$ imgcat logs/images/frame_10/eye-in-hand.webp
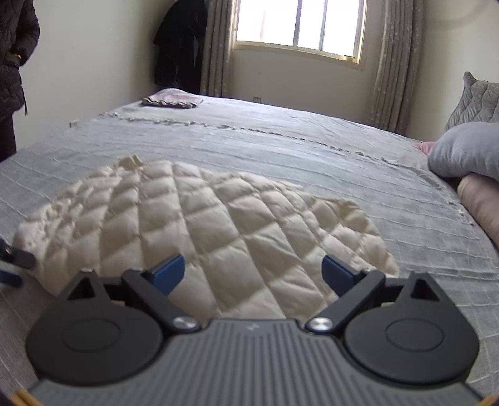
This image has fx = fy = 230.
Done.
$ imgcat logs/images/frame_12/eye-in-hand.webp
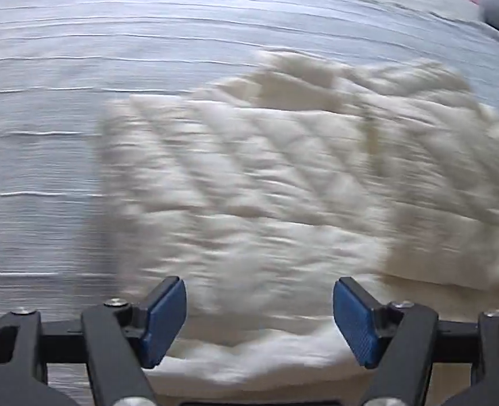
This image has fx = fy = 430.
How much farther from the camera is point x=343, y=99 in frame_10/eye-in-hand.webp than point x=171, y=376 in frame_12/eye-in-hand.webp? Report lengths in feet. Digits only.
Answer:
6.5
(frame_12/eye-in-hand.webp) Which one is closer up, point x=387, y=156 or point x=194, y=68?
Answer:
point x=387, y=156
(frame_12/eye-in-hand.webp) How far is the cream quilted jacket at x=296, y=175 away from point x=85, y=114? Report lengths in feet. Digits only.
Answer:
0.7
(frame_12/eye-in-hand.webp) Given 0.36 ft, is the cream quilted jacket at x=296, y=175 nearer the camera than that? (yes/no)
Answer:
no
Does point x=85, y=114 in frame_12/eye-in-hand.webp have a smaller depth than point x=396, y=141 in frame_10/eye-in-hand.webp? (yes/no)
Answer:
yes
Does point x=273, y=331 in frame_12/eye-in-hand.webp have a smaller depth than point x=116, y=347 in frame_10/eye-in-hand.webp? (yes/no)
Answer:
no
